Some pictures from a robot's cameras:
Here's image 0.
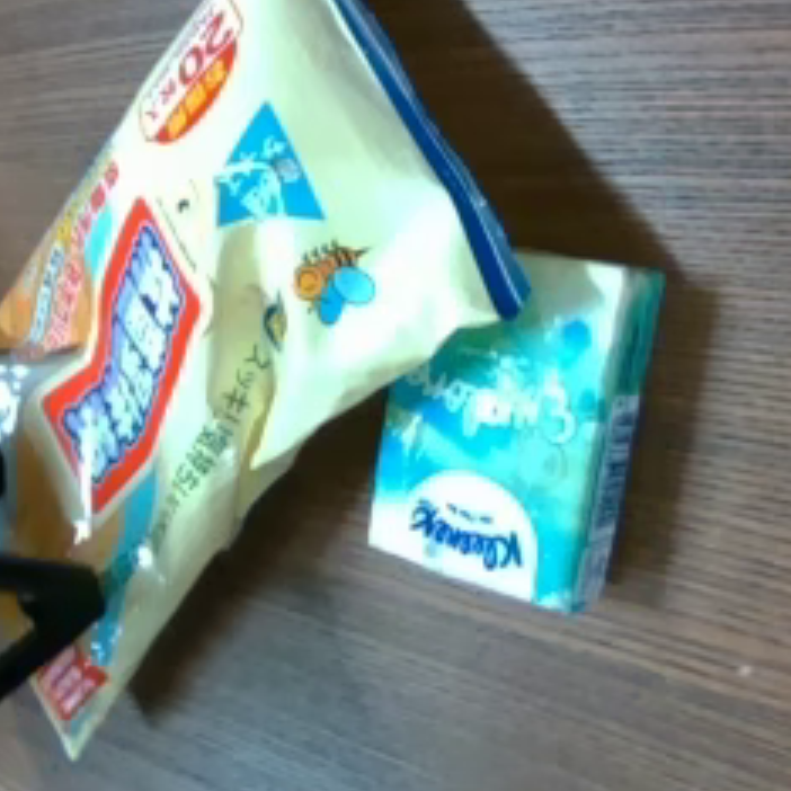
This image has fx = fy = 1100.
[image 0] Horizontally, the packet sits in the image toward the left.
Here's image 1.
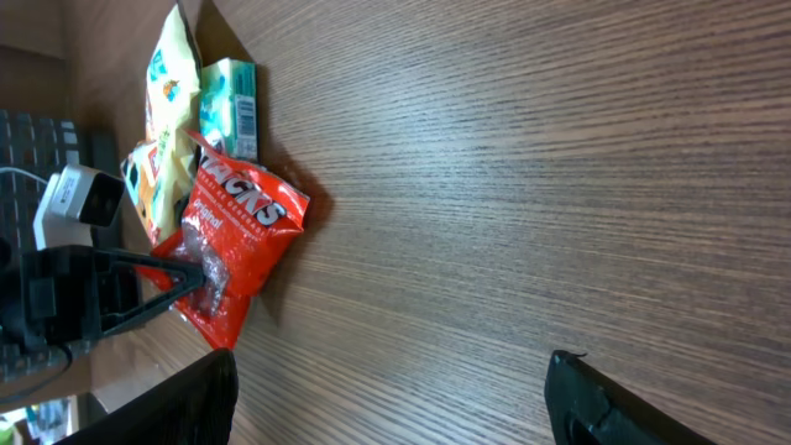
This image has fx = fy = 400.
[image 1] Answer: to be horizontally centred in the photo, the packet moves right.
